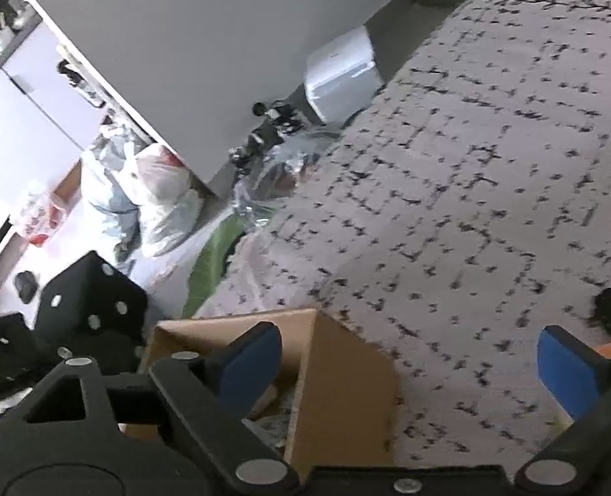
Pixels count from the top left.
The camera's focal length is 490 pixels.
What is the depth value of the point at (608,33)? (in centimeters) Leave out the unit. 34.2
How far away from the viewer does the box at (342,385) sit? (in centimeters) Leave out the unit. 26.0
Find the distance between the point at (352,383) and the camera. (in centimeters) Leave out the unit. 26.8
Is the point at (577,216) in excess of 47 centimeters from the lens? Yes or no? no
